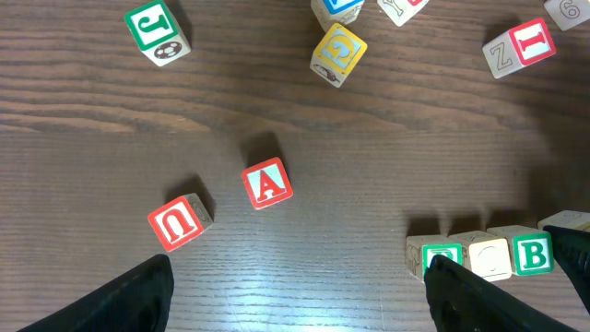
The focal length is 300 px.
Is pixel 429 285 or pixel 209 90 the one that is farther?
pixel 209 90

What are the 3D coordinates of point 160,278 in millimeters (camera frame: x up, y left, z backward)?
(-33, 40, -88)

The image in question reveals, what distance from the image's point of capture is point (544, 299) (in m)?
0.252

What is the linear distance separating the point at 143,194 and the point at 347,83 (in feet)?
0.618

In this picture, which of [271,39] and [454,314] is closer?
[454,314]

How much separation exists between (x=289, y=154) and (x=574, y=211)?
0.240 m

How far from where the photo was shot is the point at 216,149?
0.242 meters

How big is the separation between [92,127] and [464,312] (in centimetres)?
27.2

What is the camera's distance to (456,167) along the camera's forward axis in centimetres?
25.1

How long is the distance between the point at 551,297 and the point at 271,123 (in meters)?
0.279

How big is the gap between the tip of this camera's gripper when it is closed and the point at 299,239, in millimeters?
151

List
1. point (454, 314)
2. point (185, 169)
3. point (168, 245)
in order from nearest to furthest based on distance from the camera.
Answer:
point (454, 314)
point (168, 245)
point (185, 169)

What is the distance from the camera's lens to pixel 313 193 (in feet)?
0.804

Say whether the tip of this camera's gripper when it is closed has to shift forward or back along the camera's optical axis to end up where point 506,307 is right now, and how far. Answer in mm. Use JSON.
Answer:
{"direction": "back", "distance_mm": 33}

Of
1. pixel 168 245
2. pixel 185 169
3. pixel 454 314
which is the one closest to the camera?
pixel 454 314

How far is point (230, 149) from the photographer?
24.3 centimetres

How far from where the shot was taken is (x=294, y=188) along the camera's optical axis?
0.802ft

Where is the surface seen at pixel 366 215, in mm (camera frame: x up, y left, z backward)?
(-40, -57, -247)

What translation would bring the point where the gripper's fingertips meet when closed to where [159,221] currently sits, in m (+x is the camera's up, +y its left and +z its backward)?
(-0.005, 0.096, -0.113)

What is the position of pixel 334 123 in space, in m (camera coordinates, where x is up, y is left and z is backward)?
(0.036, -0.030, -0.247)

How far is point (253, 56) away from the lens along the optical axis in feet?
0.805

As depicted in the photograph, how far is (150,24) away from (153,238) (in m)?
0.161

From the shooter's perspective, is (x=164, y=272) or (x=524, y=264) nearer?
(x=164, y=272)

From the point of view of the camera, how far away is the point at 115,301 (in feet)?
0.219

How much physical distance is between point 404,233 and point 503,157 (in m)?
0.108

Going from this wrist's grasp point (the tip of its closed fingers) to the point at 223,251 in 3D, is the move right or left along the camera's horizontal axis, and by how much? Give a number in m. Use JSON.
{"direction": "left", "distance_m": 0.058}

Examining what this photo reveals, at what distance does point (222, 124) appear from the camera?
0.797 ft
